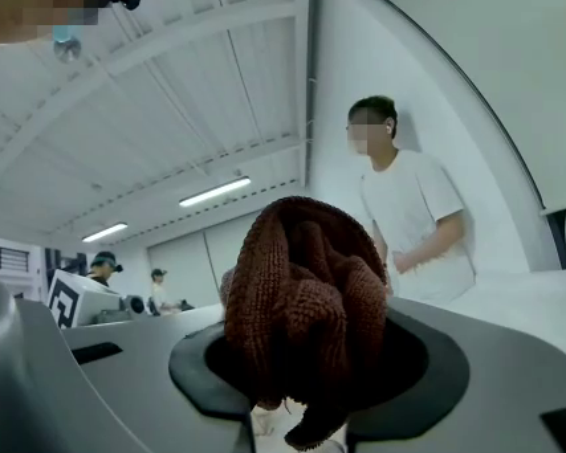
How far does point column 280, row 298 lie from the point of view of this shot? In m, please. 0.07 metres
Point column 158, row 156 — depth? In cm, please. 238 centimetres
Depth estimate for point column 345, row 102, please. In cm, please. 123 centimetres
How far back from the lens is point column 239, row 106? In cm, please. 198 centimetres
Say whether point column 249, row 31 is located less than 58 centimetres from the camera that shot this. no
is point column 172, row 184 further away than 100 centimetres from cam yes
